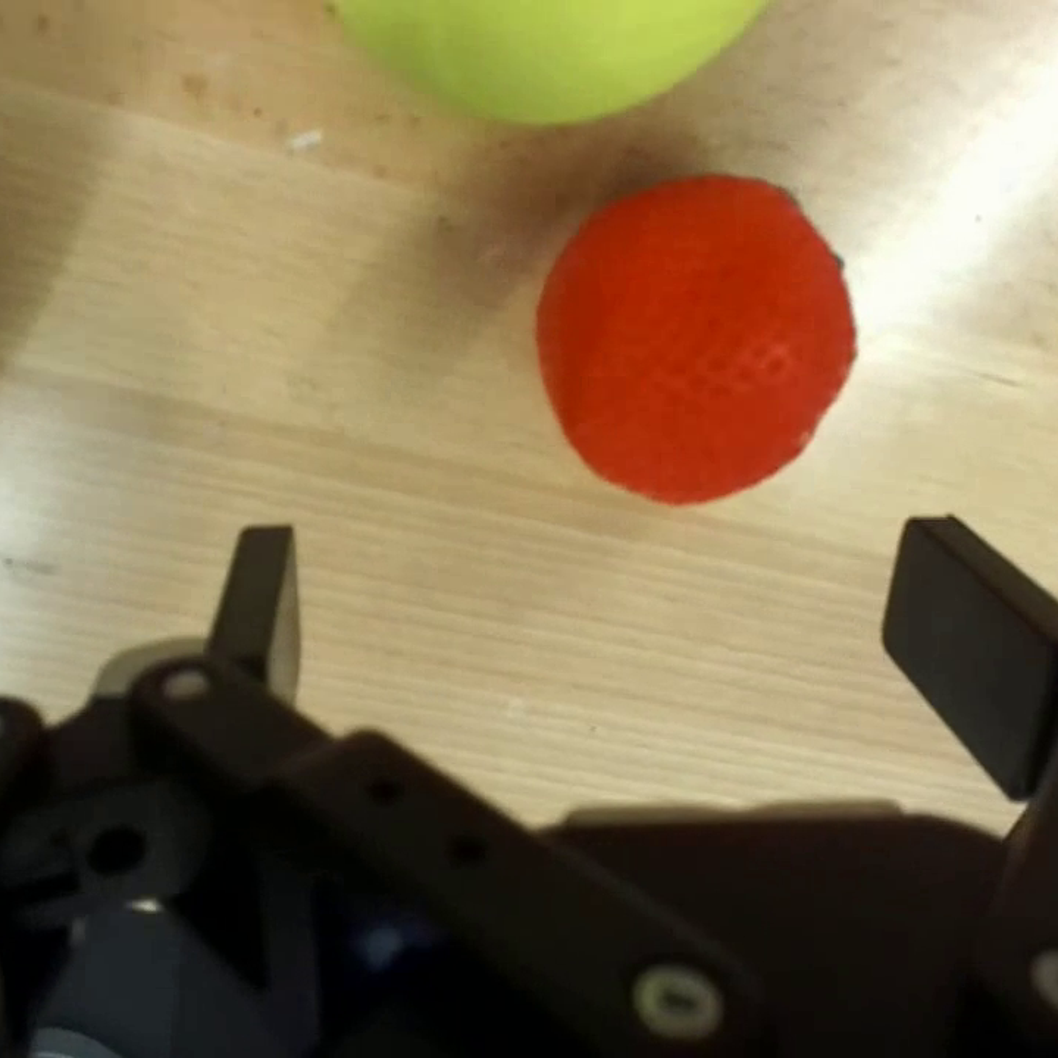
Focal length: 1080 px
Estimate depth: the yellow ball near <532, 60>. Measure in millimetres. 113
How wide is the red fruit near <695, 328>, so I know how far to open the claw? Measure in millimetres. 40
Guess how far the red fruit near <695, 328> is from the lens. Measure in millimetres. 132
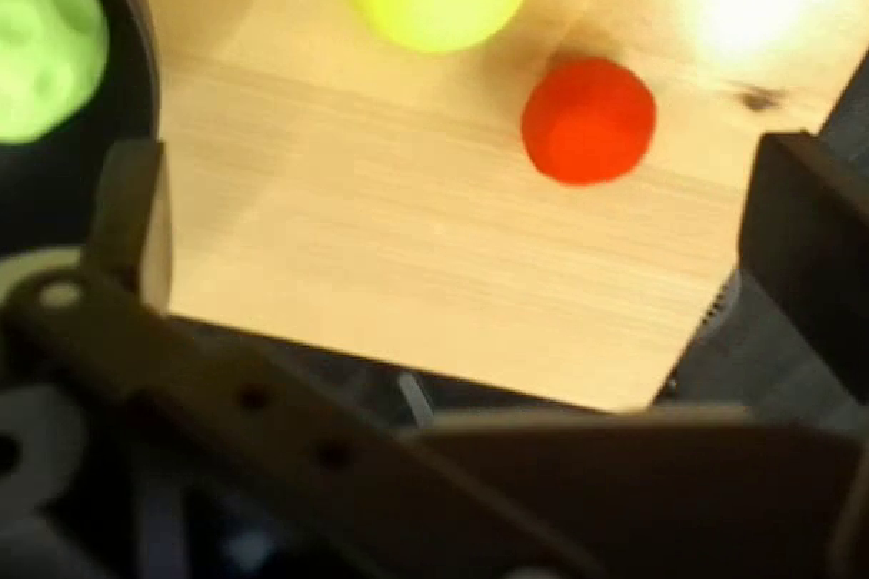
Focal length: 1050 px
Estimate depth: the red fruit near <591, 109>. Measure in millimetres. 341
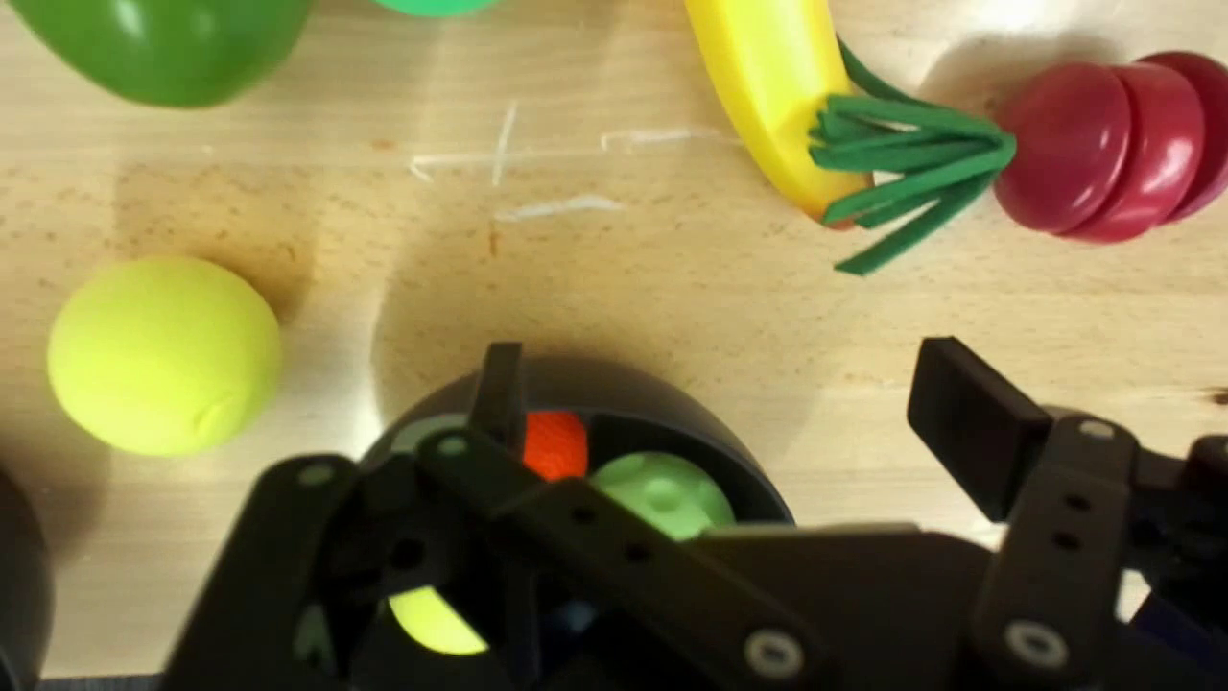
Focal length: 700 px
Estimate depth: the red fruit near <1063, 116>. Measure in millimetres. 194
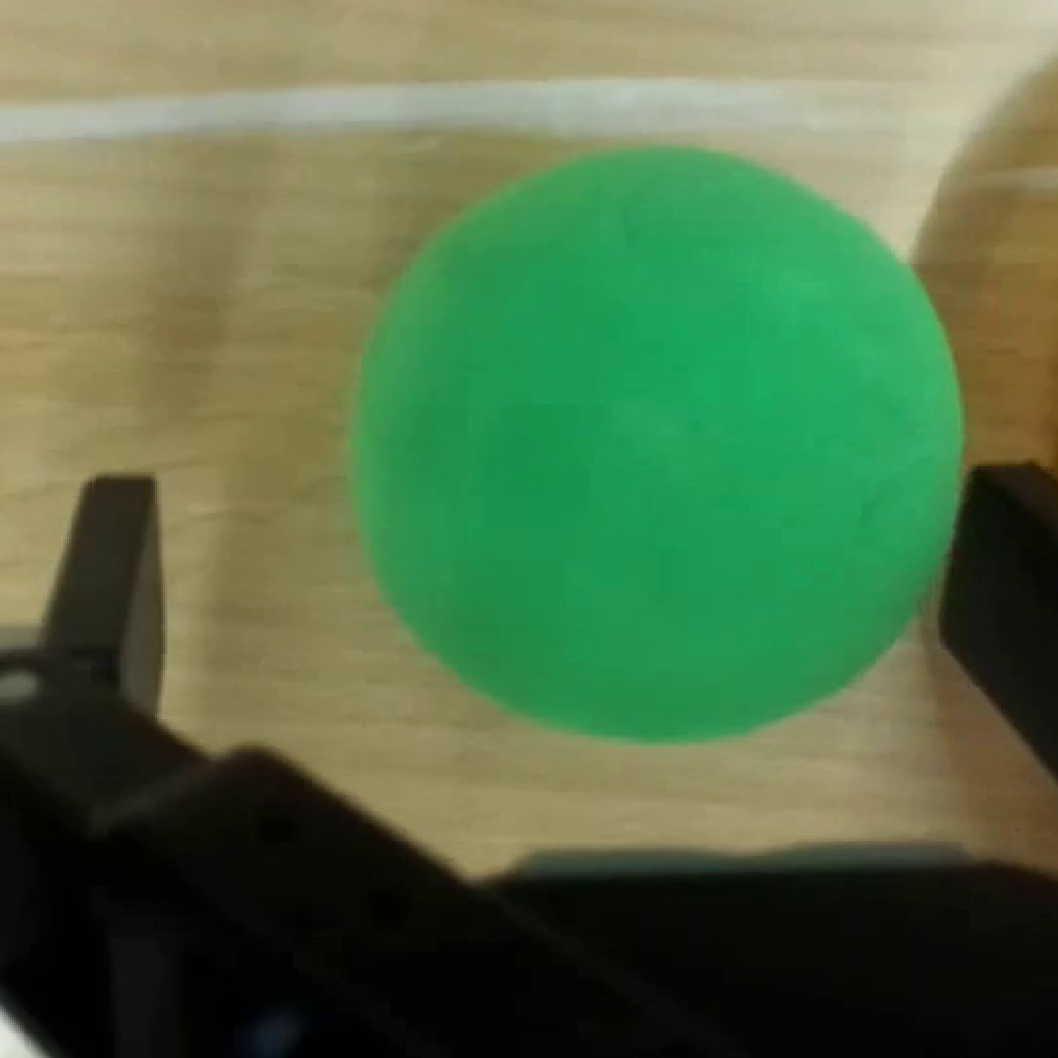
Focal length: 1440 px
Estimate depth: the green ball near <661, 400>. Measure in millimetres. 124
